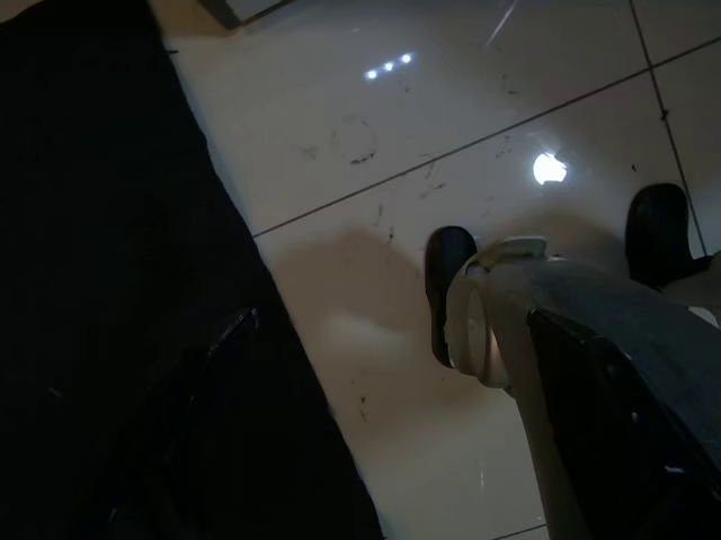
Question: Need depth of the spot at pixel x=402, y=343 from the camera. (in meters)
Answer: About 0.615 m

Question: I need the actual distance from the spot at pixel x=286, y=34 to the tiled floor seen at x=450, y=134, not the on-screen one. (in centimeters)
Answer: About 23.7 cm

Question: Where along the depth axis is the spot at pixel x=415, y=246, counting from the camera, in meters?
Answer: About 0.597 m

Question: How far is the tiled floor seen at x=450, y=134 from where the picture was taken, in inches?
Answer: About 22.6 in

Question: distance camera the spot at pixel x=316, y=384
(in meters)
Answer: About 0.610 m

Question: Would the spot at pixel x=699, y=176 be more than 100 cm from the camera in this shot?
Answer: No

